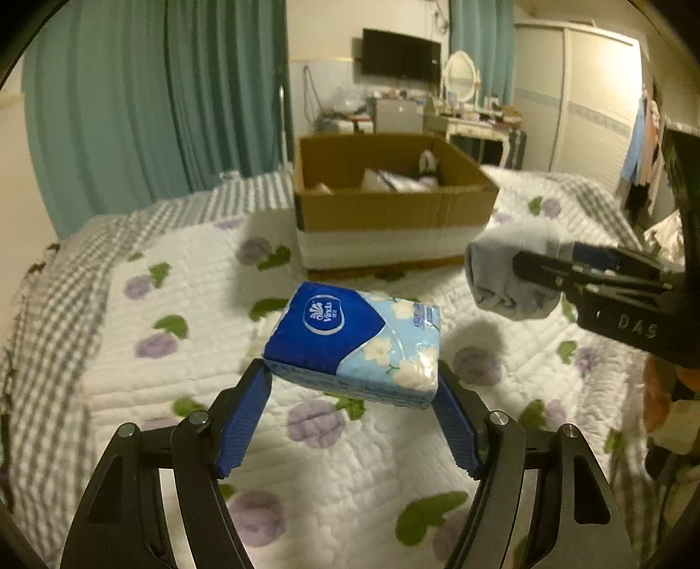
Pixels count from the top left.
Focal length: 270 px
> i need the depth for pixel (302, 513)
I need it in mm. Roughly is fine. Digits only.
137
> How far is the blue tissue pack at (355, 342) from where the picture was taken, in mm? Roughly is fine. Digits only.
110
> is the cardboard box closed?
no, its top is open
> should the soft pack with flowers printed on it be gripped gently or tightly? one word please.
gently
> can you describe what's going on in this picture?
a black gripper with blue pads is holding a blue vinda pack above a bed with a white quilt that has purple and green patches. an open cardboard box sits on the bed, and another black gripper on the right is holding a light grey cloth. behind the bed there are teal curtains, a wall-mounted screen, a dressing table with a mirror and a white wardrobe.
